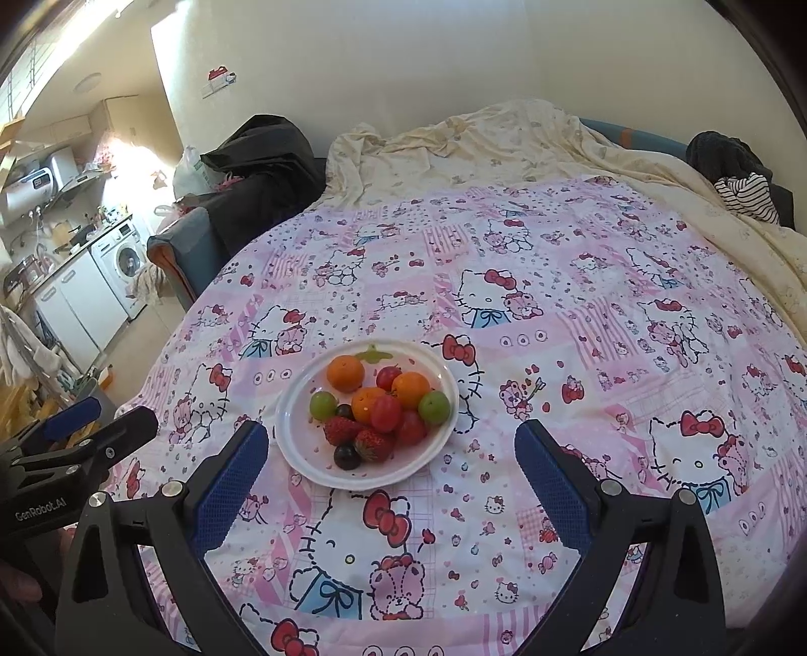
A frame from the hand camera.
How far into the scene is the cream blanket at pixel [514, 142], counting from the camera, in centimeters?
Close to 108.7 cm.
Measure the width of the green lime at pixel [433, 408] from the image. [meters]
My estimate is 0.031 m.
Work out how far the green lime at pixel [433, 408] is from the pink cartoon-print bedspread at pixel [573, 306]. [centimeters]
Best guess: 23.8 cm.
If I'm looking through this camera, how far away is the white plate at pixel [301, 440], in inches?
That's 12.2 in.
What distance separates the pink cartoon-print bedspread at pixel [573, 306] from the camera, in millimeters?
I'd estimate 357 mm.
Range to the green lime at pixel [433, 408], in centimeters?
It's about 28.4 cm away.
